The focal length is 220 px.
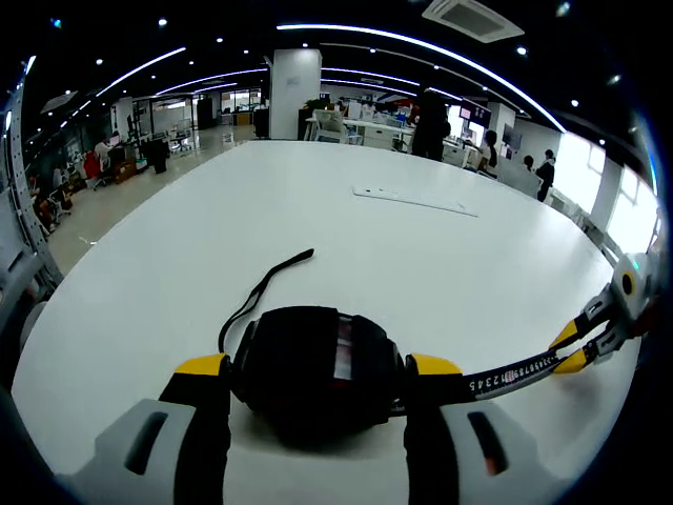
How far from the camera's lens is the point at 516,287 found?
23.9cm

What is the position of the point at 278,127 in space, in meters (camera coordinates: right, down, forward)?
(-1.207, -3.062, 4.567)

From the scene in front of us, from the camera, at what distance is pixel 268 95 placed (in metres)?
4.38

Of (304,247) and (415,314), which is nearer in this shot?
(415,314)

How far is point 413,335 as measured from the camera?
7.07 inches

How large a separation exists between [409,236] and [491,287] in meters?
0.14

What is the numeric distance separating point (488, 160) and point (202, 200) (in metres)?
3.47

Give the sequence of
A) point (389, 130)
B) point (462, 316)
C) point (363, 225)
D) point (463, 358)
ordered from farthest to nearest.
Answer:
1. point (389, 130)
2. point (363, 225)
3. point (462, 316)
4. point (463, 358)

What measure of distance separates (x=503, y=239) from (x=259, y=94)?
254.61 inches

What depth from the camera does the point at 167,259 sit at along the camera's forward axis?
0.735 ft

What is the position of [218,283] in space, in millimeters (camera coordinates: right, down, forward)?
(-113, 28, 206)

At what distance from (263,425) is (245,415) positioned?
0.047 feet

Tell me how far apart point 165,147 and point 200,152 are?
2.677 feet

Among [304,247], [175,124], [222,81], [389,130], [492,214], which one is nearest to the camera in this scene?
[304,247]

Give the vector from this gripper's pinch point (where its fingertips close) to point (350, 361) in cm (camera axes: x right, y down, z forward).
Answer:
(0.5, -1.9, -3.8)

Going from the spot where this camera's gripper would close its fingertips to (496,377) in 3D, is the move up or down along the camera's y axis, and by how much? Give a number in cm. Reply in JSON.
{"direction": "down", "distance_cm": 4.6}

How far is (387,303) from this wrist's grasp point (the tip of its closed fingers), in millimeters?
107

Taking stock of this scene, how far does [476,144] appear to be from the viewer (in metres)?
2.82

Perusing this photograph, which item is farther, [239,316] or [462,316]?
[462,316]

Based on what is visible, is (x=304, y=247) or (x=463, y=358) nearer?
(x=463, y=358)

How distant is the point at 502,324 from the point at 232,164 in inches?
26.46

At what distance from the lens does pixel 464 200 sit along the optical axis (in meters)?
0.50

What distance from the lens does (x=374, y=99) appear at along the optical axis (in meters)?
4.89

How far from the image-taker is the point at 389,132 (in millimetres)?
2723

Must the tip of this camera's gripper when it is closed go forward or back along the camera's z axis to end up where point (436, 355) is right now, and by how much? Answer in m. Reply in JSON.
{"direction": "forward", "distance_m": 0.047}

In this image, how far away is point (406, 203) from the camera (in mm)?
412

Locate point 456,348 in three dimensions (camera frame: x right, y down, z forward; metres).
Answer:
(0.117, 0.085, 0.167)
